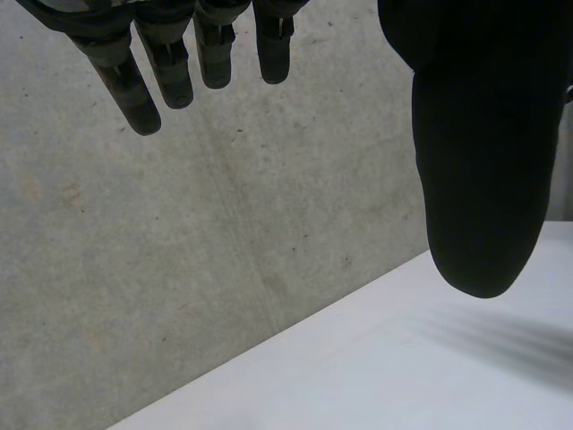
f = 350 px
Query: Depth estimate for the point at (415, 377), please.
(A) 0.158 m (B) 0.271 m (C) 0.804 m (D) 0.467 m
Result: (D)
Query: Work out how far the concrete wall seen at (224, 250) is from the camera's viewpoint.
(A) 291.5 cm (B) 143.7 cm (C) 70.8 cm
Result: (C)
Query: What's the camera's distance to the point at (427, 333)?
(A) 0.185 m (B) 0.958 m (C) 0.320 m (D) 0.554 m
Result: (D)
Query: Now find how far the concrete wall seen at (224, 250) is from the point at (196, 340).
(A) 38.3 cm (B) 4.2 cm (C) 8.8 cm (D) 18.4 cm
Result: (D)
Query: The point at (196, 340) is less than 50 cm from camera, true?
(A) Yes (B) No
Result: (B)
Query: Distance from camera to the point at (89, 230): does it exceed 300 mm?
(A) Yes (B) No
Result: (A)
